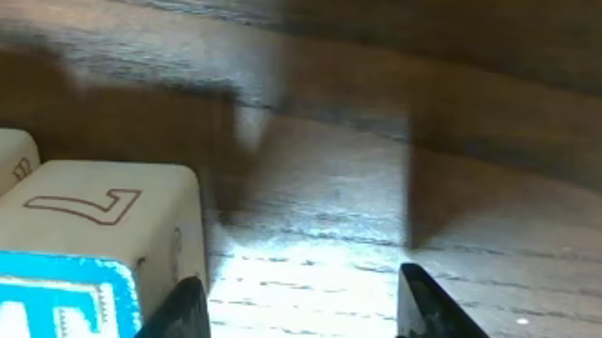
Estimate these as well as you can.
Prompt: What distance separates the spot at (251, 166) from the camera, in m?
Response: Maybe 0.104 m.

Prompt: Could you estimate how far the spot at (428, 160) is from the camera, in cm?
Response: That's 10.0 cm.

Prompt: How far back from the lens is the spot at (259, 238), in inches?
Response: Maybe 4.3 in.

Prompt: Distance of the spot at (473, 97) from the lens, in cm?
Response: 9.4 cm from the camera.

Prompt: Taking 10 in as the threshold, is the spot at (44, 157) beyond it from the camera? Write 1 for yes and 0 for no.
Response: 0

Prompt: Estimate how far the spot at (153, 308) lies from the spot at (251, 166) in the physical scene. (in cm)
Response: That's roughly 2.9 cm.

